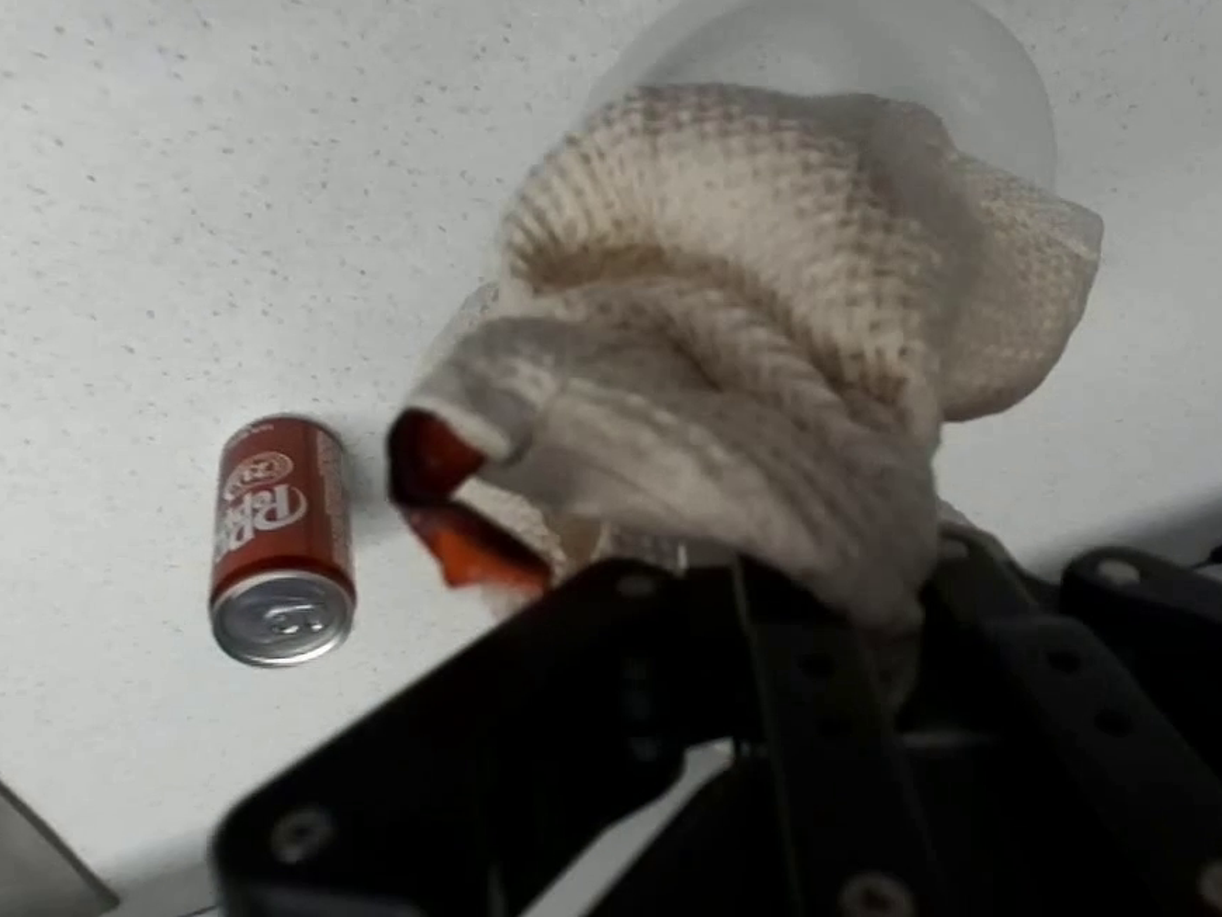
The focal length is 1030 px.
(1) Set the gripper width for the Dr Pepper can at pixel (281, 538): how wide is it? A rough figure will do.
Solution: roughly 53 millimetres
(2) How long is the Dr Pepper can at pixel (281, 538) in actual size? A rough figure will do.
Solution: roughly 113 millimetres
